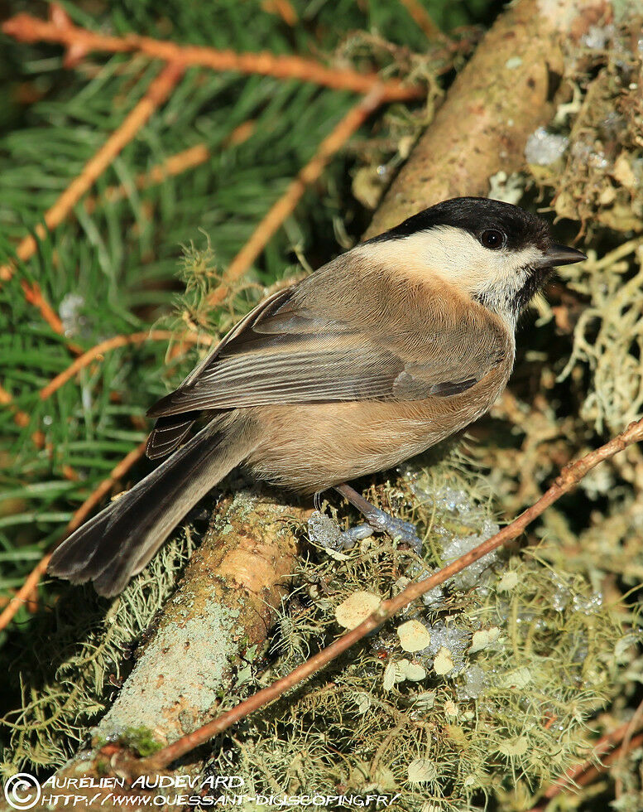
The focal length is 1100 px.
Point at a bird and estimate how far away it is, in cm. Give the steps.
Position in the image: (338, 375)
Edges: (48, 570), (549, 230)
Span in pixels = sqrt((549 - 48)^2 + (570 - 230)^2) = 605 px
Real span: about 10.5 cm
Distance from the camera = focal length * real span / span in pixels = 1100 * 10.5 / 605 = 19.1 cm
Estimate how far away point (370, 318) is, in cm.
19.4
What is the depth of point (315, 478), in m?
0.183
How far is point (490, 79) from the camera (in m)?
0.207
